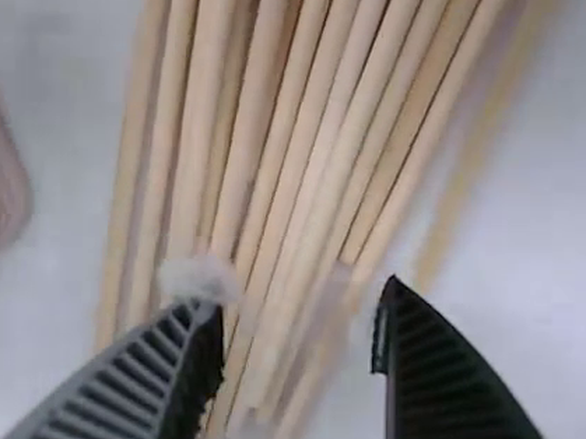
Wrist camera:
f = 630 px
Query: Need to know how much deeper the point at (560, 364) is than the point at (209, 109). Report lengths in cm.
Result: 3.4 centimeters
Query: Need to know how much deeper the point at (362, 417) is than the point at (246, 27). Report lengths in cm.
Result: 5.6 centimeters
Query: Need to know how much deeper the point at (304, 273) is than the point at (555, 32). Report lengths in cm.
Result: 2.7 centimeters
Query: what depth is the point at (333, 231) at
Report lengths in cm.
Result: 17.1 centimeters
Query: Distance of the point at (246, 27) relative to the point at (555, 32)? Report lengths in cm.
Result: 7.2 centimeters
